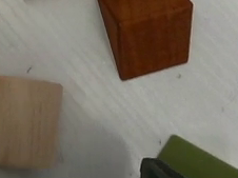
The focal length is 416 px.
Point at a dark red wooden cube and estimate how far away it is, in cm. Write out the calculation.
Pixel: (144, 22)
Endpoints: (108, 33), (192, 9)
Size in pixels = sqrt((192 - 108)^2 + (33 - 9)^2) = 87 px
Physical size: about 3.1 cm
Depth = focal length * physical size / size in pixels = 416 * 3.1 / 87 = 14.8 cm
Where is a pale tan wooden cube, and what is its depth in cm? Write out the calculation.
Pixel: (18, 120)
Endpoints: (12, 169), (23, 76)
Size in pixels = sqrt((23 - 12)^2 + (169 - 76)^2) = 94 px
Physical size: about 3.2 cm
Depth = focal length * physical size / size in pixels = 416 * 3.2 / 94 = 14.2 cm
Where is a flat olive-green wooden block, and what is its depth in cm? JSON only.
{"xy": [208, 173], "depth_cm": 15.4}
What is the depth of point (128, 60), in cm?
15.4
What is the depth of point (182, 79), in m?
0.161
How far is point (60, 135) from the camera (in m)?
0.159
